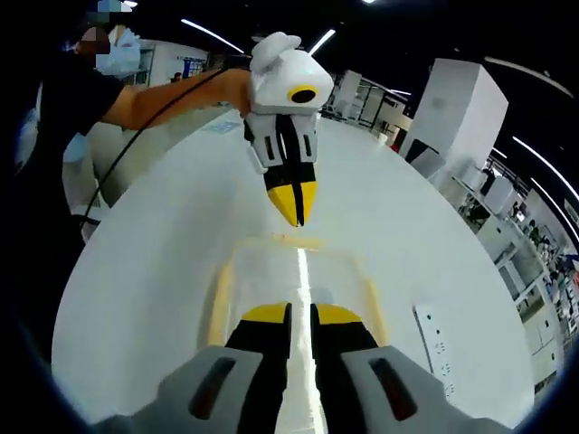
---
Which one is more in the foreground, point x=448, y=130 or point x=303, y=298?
point x=303, y=298
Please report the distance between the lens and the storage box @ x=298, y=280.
25.3 cm
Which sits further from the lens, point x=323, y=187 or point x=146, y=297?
point x=323, y=187
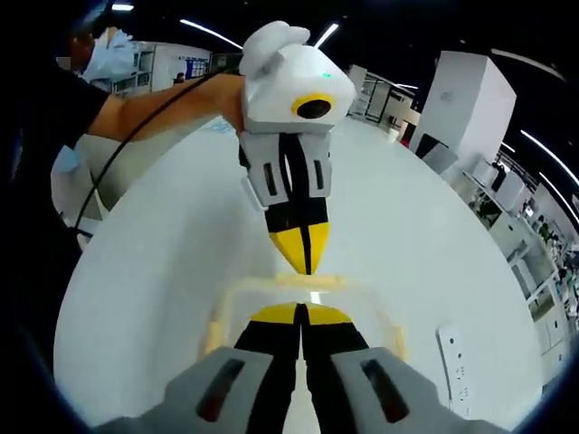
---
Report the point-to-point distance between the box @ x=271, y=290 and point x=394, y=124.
679.8 cm
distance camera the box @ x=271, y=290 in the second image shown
21.7 cm
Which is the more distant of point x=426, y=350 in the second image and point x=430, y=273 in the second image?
point x=430, y=273 in the second image
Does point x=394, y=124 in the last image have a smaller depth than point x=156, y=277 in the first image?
no
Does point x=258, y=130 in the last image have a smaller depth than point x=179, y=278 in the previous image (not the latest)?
yes
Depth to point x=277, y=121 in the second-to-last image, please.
19.3 cm
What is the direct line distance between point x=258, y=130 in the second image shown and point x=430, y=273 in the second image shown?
35.3 cm
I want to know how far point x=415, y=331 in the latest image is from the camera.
19.7 cm
